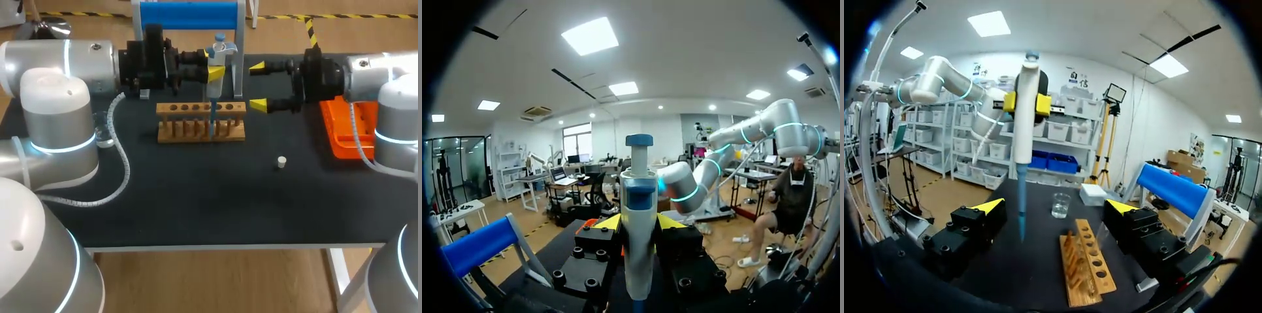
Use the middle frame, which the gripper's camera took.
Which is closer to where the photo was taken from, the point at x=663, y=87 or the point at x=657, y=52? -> Pretty sure it's the point at x=657, y=52.
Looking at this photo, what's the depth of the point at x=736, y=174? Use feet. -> The camera is 6.2 feet from the point at x=736, y=174.
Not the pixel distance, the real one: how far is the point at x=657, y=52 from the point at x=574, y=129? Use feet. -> Best guess: 16.4 feet.
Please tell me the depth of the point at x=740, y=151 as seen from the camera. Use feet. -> Its depth is about 10.8 feet.
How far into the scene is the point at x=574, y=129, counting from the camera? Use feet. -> Roughly 18.1 feet from the viewpoint.
